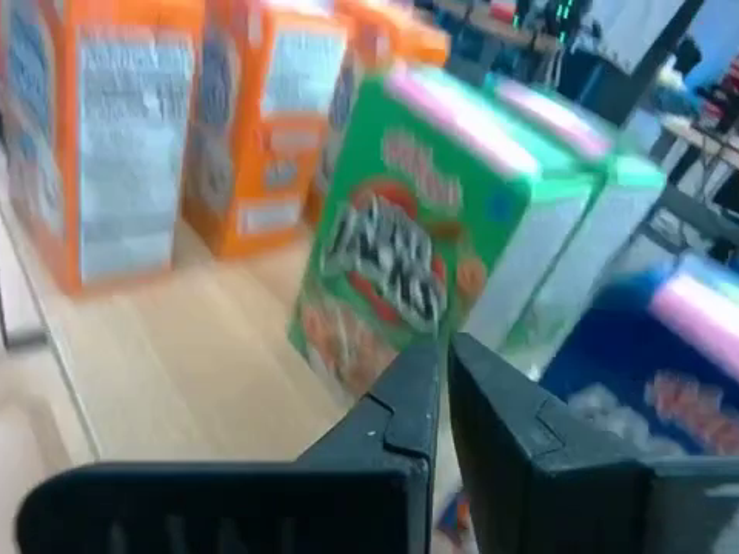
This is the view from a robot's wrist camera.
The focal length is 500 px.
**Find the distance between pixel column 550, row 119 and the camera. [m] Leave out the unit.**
0.182

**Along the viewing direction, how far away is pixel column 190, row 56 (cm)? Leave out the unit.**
17.4

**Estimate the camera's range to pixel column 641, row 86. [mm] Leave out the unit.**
3732

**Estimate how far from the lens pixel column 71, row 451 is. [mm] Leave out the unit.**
308

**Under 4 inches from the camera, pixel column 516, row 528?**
Yes

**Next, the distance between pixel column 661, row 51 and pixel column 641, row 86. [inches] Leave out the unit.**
10.8

